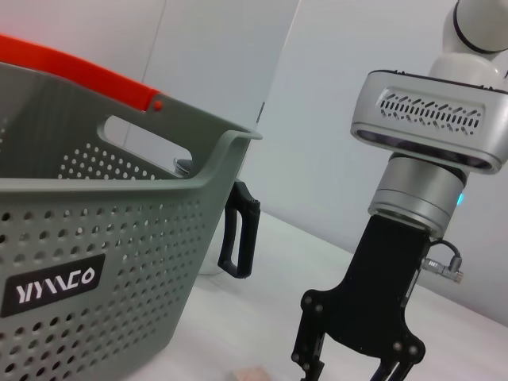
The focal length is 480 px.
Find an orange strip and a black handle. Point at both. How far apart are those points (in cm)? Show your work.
Orange strip: pixel (21, 53), depth ≈ 44.3 cm
Black handle: pixel (240, 202), depth ≈ 53.5 cm
Gap in the image plane ≈ 24.0 cm
Depth gap = 53.5 - 44.3 = 9.2 cm
Total distance = √(gap in the image plane² + depth gap²) = √(24.0² + 9.2²) = 25.7 cm
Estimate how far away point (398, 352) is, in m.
0.309
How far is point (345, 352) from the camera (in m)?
0.518
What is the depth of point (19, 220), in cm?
20.7
